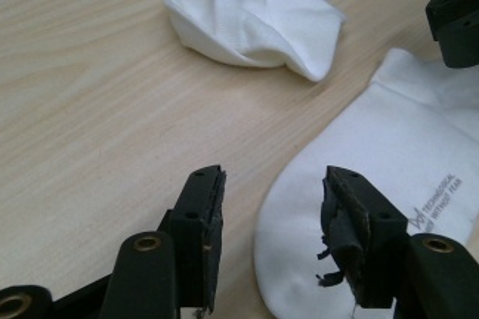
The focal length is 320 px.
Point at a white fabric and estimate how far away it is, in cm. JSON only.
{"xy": [263, 33], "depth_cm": 16.1}
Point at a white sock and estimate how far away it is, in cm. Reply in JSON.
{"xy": [435, 138], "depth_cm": 17.1}
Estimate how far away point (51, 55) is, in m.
0.166
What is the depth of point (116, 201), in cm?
13.4
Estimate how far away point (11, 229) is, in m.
0.123
